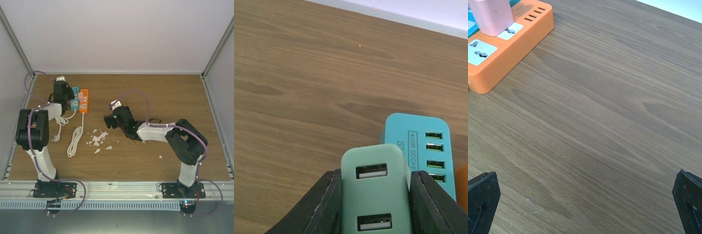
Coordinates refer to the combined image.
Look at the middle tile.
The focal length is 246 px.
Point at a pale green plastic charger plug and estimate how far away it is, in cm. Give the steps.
Location: (375, 199)
Edge pixels: (342, 195), (408, 195)
Apparent size = 408 - 342 = 66 px
True size ~ 2.4 cm
Depth = focal length * true size / apparent size = 246 * 2.4 / 66 = 8.9 cm
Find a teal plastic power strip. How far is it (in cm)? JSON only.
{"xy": [402, 129], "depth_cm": 17.8}
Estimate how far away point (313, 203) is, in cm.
6.9
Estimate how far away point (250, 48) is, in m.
0.24
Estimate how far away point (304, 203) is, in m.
0.07
